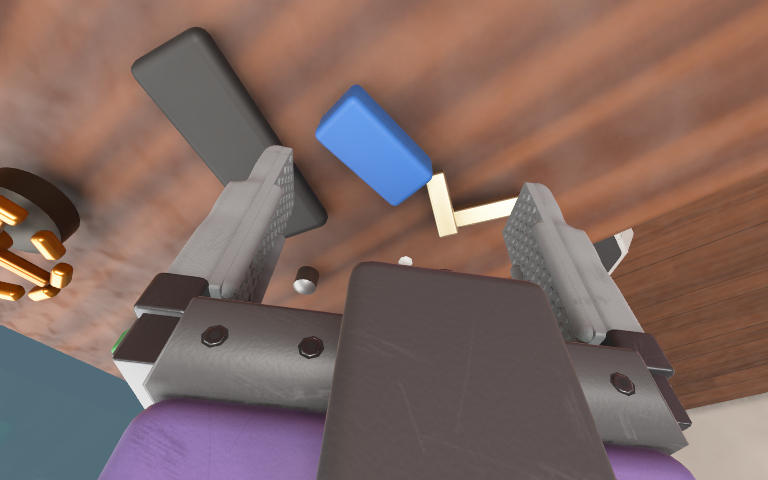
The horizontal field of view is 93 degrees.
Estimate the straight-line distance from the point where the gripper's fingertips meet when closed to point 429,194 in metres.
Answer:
0.122

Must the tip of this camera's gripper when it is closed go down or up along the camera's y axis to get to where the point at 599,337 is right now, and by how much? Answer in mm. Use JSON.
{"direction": "down", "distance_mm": 45}

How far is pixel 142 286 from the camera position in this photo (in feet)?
1.273

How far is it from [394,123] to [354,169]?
4.2 centimetres

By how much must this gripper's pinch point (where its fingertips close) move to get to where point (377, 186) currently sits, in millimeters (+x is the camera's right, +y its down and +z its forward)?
(-14, -18, 103)

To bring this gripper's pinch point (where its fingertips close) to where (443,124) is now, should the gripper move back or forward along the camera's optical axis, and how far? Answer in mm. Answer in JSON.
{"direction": "forward", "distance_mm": 102}

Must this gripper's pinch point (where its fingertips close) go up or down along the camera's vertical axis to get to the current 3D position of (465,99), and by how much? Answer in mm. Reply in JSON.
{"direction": "up", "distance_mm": 75}

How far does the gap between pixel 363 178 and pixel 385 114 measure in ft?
0.150

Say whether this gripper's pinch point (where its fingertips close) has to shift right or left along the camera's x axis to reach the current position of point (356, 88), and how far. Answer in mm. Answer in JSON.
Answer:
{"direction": "left", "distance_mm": 27}

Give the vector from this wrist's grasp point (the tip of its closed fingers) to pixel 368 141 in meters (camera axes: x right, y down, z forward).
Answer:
(-0.019, -0.044, 0.081)

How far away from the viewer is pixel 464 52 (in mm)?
228

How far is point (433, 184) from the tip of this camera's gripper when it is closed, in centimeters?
12.1

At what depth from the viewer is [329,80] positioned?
0.243 metres

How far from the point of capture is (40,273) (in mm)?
275

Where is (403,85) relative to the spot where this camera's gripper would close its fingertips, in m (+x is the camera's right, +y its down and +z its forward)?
(0.004, -0.083, 0.086)

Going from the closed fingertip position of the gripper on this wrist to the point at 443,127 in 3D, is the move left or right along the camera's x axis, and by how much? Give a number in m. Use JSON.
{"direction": "right", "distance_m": 0.034}

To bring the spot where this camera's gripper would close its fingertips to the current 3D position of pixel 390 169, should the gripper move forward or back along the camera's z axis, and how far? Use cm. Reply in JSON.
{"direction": "forward", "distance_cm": 9.4}

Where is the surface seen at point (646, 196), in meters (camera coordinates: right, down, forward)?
(0.209, -0.035, 0.290)

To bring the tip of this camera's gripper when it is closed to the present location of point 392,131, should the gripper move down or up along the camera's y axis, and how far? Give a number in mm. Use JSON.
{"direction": "up", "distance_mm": 51}

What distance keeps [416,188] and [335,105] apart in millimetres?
78
